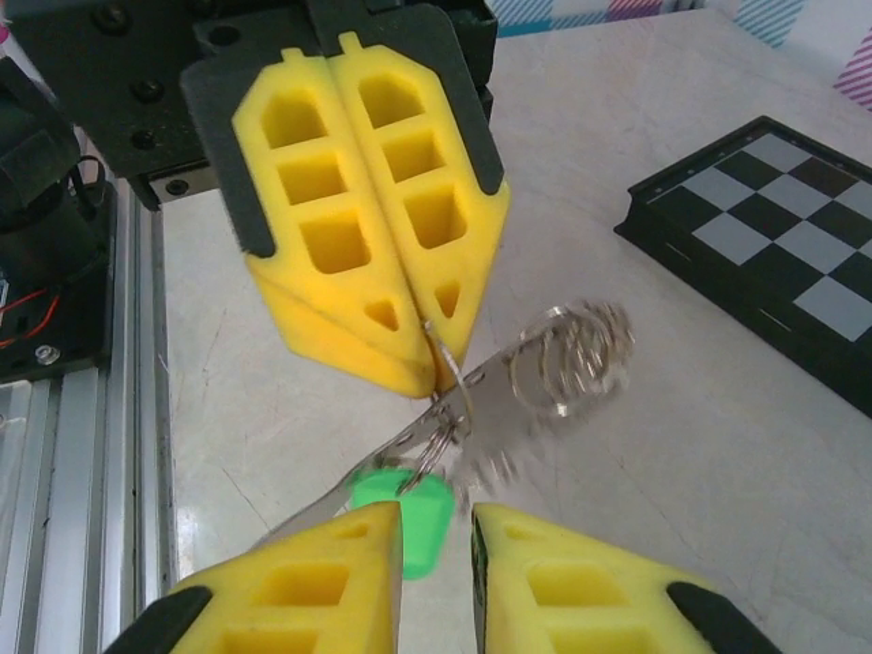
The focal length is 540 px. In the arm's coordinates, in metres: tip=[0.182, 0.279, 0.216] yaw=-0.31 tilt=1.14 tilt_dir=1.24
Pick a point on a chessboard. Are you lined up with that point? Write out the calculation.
Chessboard: at (758, 218)
Going straight down, the gripper lands: below the image
Offset right in the image ≈ 0.244 m
Offset up in the image ≈ 0.277 m
Image right, in the arm's axes = (cos(yaw), sin(yaw)) = (cos(-0.31), sin(-0.31)) = (0.952, -0.305)
Image up, in the arm's axes = (-sin(yaw), cos(yaw)) = (0.305, 0.952)
Move = offset right × image right + offset up × image up = 0.244 × (0.952, -0.305) + 0.277 × (0.305, 0.952) = (0.317, 0.189) m
Target = tip + move = (0.182, 0.279) + (0.317, 0.189) = (0.499, 0.468) m
Length of the move = √(0.317² + 0.189²) = 0.369 m
Lined up (within 0.02 m)? 0.369 ≥ 0.02, so no
